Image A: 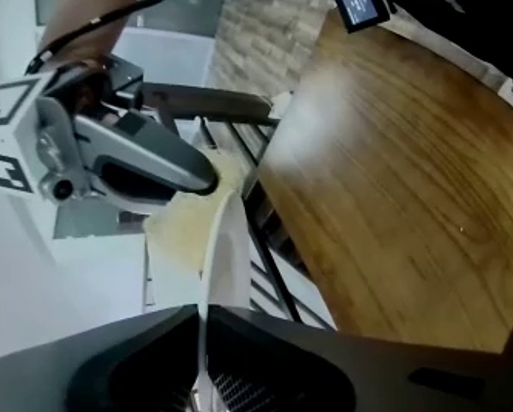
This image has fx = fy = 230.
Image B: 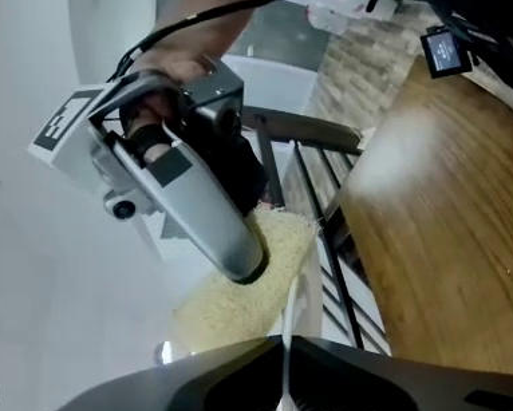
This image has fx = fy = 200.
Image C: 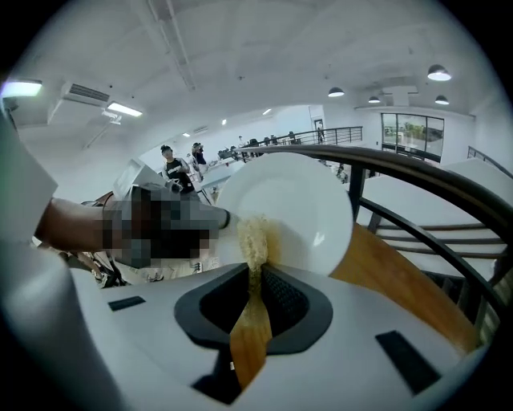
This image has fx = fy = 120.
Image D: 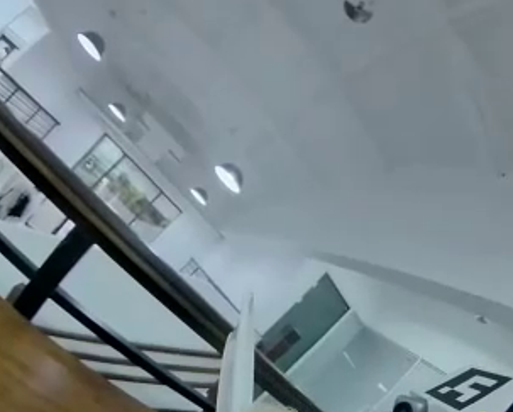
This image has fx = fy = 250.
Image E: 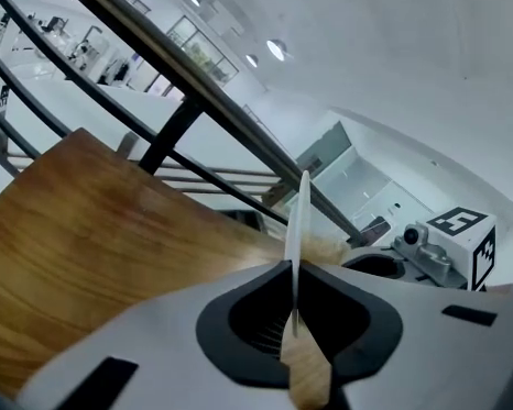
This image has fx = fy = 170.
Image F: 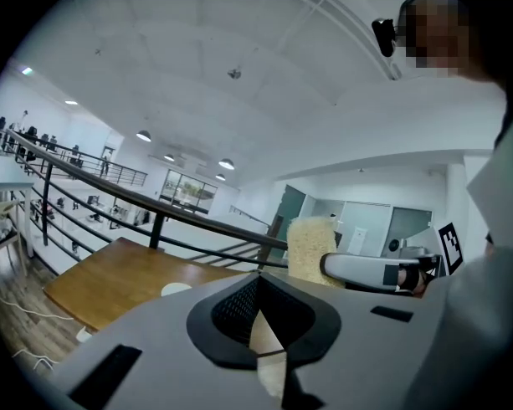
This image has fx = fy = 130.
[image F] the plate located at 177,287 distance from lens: 0.5 metres
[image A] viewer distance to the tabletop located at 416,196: 0.4 metres
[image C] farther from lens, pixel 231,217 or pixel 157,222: Pixel 231,217
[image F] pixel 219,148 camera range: 5.2 metres
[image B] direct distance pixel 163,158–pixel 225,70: 0.1 metres
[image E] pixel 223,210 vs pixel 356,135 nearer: Pixel 223,210
